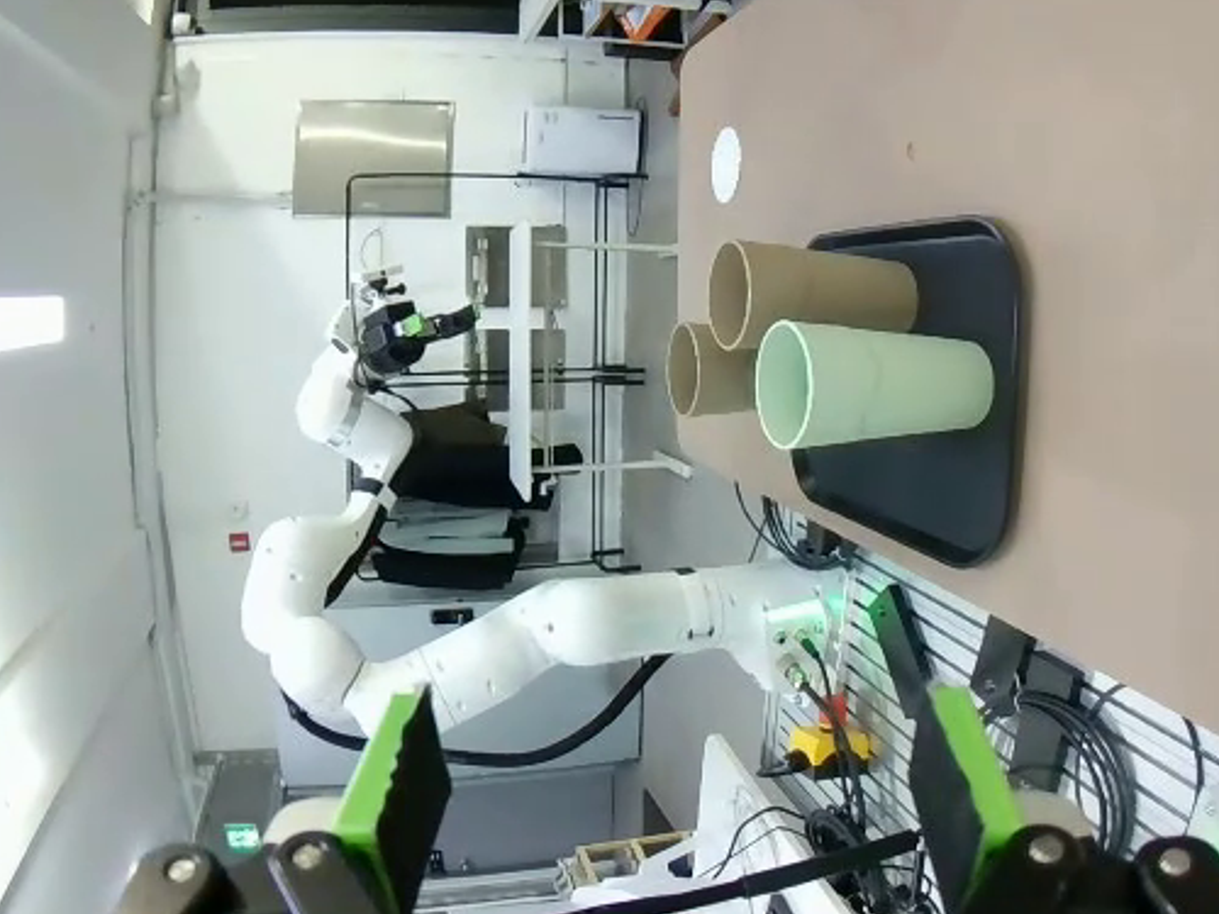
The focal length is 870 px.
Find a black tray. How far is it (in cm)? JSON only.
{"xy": [934, 493], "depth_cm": 67.5}
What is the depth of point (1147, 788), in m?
0.605
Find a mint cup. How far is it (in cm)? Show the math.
Pixel: (832, 386)
Edge pixels: (875, 332), (875, 437)
Span in the image = 437 − 332 = 105 px
Real span ≈ 7.1 cm
Depth = focal length × real span / span in the image = 870 × 7.1 / 105 = 58.8 cm
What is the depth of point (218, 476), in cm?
423.7
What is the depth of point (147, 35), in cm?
362.8
